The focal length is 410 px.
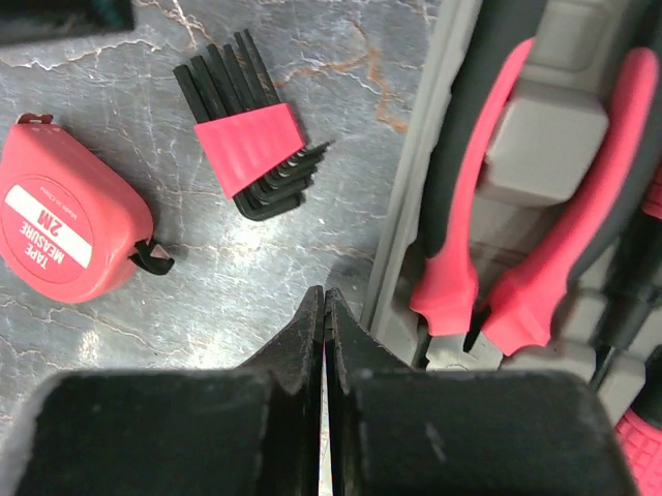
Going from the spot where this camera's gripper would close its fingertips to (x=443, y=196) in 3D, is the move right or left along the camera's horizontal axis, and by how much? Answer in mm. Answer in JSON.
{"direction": "right", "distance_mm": 35}

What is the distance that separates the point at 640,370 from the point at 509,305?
0.154ft

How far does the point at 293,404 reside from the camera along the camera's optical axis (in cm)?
4.4

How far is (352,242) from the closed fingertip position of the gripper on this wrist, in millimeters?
23

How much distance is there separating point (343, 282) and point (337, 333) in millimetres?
60

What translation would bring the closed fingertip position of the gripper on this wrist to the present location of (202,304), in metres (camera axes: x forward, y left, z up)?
(0.026, 0.053, -0.006)

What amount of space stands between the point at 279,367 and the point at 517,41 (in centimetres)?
9.7

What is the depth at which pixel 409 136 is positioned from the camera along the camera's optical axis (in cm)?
13.3

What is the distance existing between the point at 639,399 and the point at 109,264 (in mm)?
189

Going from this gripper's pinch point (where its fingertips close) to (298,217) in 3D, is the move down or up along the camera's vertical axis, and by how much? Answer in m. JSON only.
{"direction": "up", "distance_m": 0.030}

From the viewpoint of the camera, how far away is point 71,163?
0.144m

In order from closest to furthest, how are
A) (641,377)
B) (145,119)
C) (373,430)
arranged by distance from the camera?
(373,430), (641,377), (145,119)

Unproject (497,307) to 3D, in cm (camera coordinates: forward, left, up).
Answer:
(13.1, -5.4, -1.9)

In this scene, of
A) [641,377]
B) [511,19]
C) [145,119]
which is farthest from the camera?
[145,119]

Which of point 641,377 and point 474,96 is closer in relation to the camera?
point 474,96

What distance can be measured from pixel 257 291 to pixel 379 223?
5.9cm

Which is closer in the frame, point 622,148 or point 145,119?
point 622,148

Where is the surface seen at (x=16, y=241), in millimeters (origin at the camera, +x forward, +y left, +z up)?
(158, 123, 3)

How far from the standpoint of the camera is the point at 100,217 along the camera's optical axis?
0.145m

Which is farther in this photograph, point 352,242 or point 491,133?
point 352,242

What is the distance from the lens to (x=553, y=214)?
12.8 centimetres

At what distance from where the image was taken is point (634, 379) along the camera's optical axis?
0.128 metres

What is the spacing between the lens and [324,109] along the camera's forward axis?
0.140 m

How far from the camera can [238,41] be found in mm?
138

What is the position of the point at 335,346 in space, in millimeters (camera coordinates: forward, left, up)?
(92, -1, -22)

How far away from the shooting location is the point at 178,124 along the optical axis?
15.2 centimetres

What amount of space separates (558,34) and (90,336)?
22.5cm
